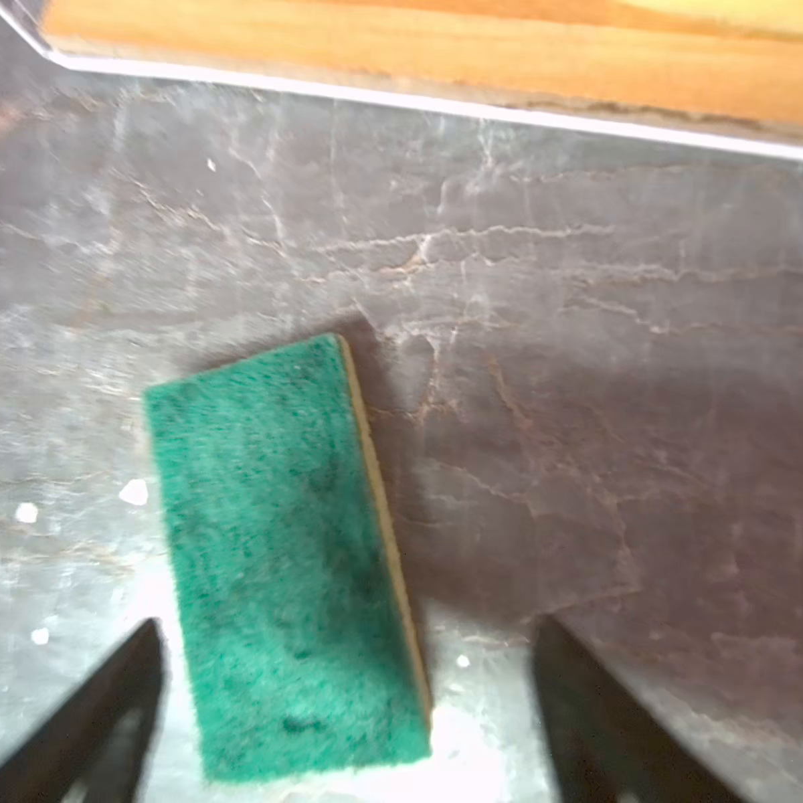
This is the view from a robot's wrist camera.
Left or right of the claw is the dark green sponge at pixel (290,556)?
Left.
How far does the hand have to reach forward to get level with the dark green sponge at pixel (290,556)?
4.1 cm.
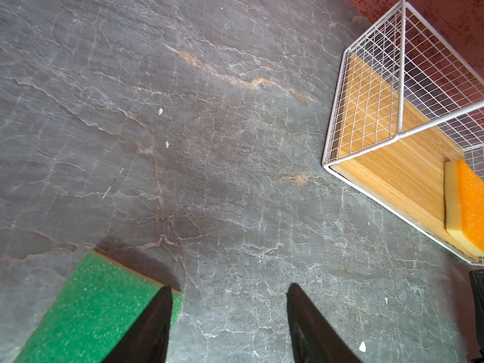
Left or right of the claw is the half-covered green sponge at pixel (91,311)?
Left.
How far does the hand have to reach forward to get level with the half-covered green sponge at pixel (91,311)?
1.2 cm.
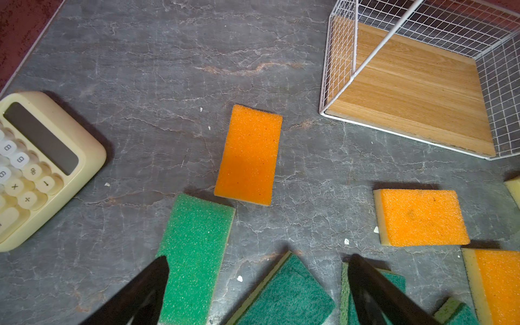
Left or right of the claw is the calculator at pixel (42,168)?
Left.
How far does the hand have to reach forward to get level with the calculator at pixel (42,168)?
11.1 cm.
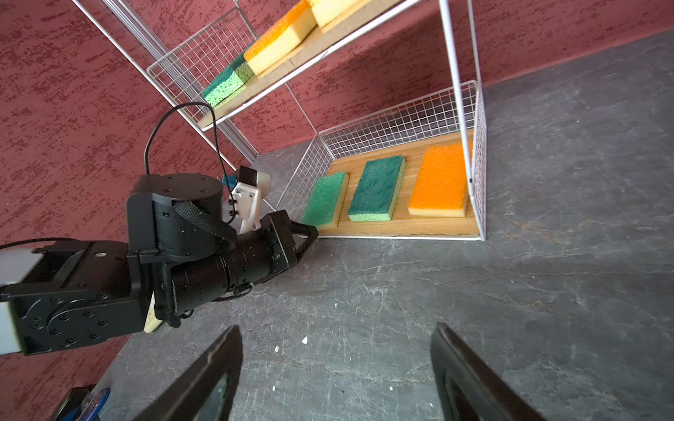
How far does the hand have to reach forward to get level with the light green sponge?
33.6 cm.
